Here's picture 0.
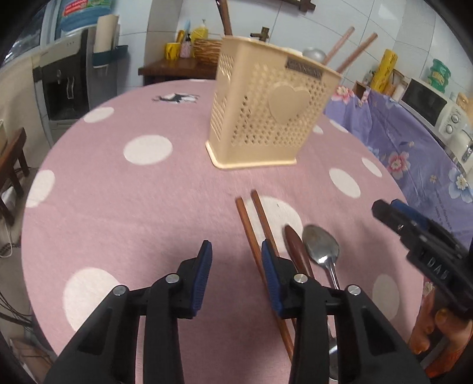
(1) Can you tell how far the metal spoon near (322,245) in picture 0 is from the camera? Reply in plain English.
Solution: Roughly 17.1 cm.
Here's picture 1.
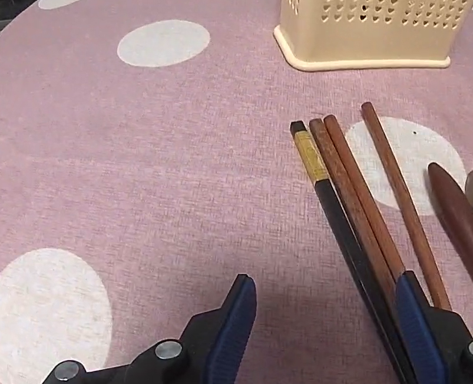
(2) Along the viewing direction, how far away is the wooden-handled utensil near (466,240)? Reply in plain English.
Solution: About 13.5 cm from the camera.
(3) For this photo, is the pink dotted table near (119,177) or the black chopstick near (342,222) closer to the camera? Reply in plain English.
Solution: The black chopstick, I think.
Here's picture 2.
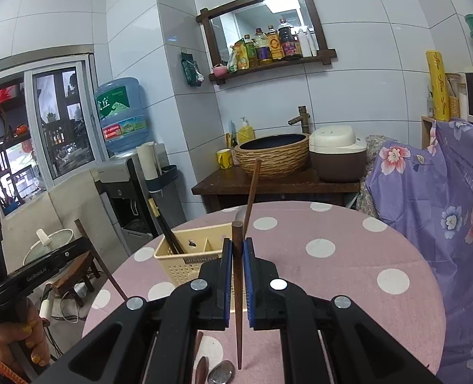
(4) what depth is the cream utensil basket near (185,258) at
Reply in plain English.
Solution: The cream utensil basket near (185,258) sits about 28.3 cm away.
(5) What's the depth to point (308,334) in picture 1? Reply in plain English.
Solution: 12.6 cm.
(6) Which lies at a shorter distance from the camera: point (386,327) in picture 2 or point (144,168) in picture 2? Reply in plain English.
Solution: Pretty sure it's point (386,327) in picture 2.
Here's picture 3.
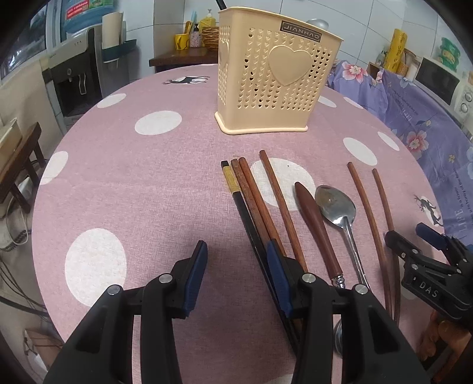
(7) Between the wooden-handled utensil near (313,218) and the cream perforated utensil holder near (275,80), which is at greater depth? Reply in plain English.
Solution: My answer is the cream perforated utensil holder.
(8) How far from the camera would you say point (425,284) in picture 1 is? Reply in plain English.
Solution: I'd say 13.4 cm.
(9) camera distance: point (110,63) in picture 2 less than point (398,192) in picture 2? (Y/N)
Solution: N
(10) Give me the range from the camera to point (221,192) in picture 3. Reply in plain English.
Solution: It's about 16.3 cm away.
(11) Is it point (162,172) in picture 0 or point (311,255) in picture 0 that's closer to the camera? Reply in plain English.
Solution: Point (311,255) in picture 0 is nearer the lens.
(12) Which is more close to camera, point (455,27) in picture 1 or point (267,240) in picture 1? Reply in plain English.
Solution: Pretty sure it's point (267,240) in picture 1.
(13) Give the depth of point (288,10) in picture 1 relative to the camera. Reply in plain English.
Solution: Roughly 22.1 cm from the viewpoint.
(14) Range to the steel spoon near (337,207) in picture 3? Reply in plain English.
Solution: The depth is 15.3 cm.
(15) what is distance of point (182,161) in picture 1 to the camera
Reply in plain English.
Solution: About 17.9 cm from the camera.
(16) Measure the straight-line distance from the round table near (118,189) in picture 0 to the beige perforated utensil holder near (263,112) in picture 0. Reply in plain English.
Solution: I get 18.0 cm.
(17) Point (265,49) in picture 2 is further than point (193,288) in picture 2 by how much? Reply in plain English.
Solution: My estimate is 86.5 cm.
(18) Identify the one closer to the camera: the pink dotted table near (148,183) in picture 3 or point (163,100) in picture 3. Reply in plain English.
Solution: The pink dotted table near (148,183) in picture 3 is in front.
